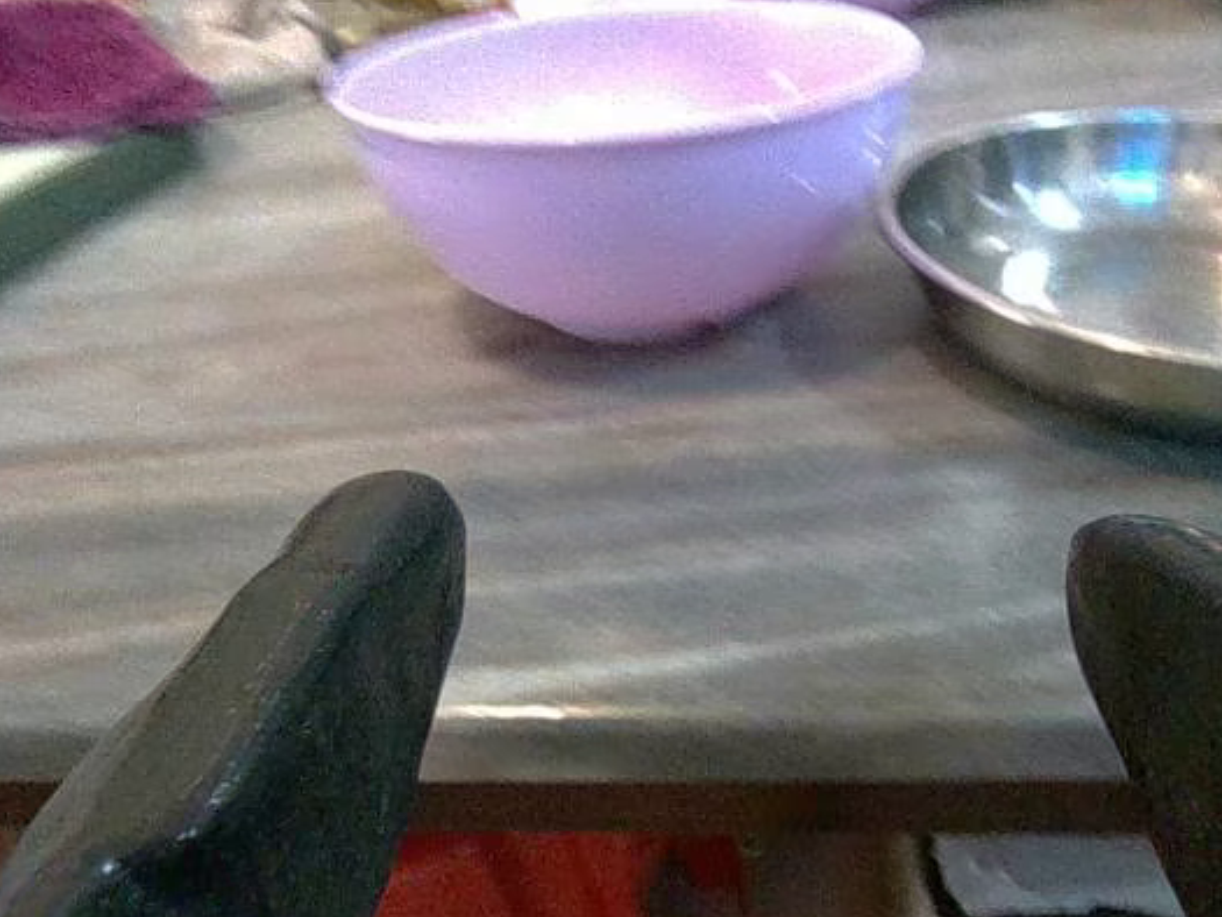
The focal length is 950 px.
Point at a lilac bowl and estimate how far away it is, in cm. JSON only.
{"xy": [627, 150], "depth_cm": 17.9}
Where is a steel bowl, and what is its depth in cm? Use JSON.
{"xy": [1183, 257], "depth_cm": 24.9}
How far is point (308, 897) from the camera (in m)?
0.064
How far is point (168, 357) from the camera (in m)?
0.257
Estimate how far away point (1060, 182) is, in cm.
26.4
